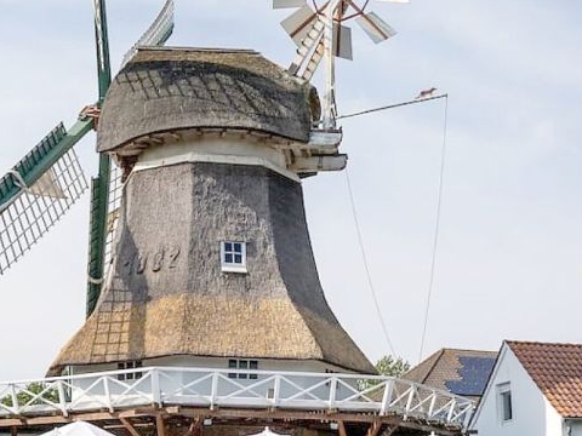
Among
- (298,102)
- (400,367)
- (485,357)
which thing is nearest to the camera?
(298,102)

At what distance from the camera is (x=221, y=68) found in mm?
23070

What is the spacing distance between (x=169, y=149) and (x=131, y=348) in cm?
443

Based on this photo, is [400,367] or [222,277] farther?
[400,367]

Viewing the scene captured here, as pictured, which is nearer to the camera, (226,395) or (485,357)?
(226,395)

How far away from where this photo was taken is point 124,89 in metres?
23.6

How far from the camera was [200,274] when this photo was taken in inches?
856

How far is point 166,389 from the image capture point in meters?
21.0

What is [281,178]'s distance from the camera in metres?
23.8

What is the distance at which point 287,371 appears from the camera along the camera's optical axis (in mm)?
20617

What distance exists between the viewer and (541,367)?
24846 mm

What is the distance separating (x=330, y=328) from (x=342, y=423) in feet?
10.2

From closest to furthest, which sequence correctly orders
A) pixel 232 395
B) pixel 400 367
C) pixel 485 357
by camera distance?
1. pixel 232 395
2. pixel 485 357
3. pixel 400 367

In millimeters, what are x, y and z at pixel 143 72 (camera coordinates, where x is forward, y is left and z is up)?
(23378, 2969, 2945)

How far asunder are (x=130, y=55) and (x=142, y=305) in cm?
612

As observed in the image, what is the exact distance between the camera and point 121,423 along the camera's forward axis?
64.0 feet

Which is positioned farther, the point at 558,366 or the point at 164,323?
the point at 558,366

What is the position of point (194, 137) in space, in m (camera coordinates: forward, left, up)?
(22.91, 1.90, 1.59)

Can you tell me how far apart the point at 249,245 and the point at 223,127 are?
2.32 m

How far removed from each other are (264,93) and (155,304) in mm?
4772

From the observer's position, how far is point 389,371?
58460 mm

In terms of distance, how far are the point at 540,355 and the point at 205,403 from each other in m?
9.26

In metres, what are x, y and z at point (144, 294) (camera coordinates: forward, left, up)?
(21.97, 2.76, -1.45)
